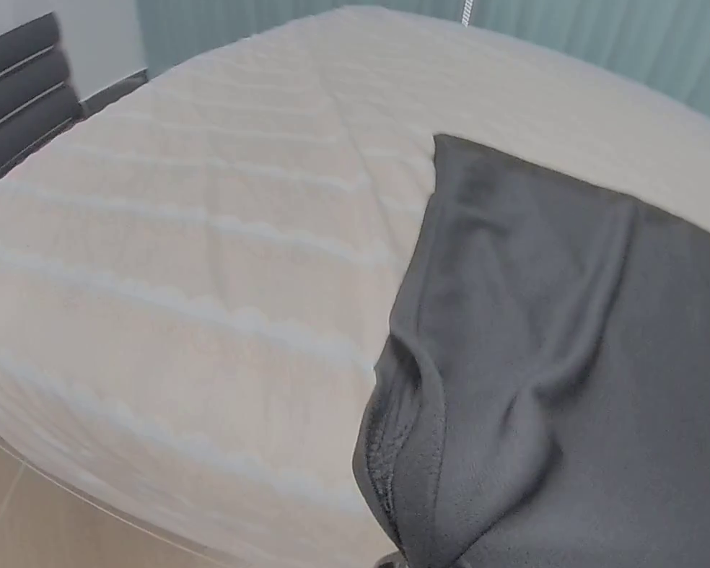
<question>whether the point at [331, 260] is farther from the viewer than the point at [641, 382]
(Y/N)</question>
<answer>Y</answer>
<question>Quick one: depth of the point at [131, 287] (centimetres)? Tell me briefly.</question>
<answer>Approximately 23.8 centimetres.</answer>
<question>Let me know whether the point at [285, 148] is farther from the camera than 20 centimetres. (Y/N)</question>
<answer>Y</answer>
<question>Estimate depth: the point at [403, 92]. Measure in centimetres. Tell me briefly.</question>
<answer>About 51.3 centimetres from the camera.</answer>
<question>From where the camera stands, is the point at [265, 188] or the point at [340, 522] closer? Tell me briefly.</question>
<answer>The point at [340, 522] is nearer the lens.</answer>
